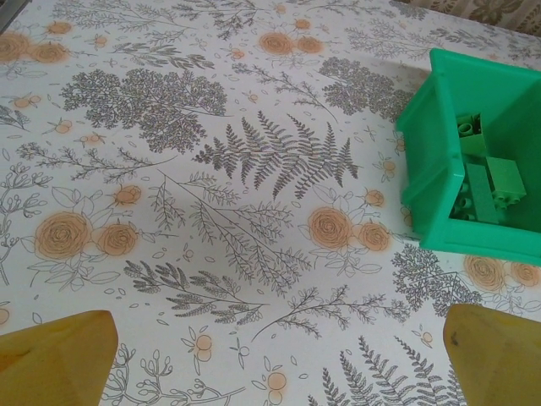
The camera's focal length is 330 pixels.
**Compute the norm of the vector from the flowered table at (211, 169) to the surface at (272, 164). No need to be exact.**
6 cm

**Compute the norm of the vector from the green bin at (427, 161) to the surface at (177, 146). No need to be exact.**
23 cm

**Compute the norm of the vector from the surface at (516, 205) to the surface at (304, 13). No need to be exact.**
34 cm

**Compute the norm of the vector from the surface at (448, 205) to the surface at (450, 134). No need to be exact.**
6 cm

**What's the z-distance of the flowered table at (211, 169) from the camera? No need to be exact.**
30 cm

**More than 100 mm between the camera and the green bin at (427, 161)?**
yes

